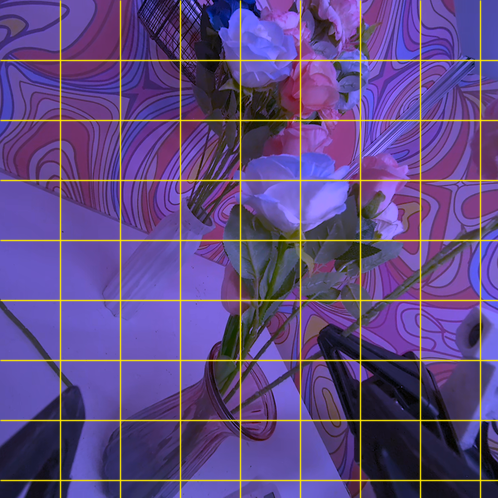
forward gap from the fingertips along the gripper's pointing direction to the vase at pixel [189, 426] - 13cm.
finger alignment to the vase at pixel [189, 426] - Left by 3cm, down by 21cm.
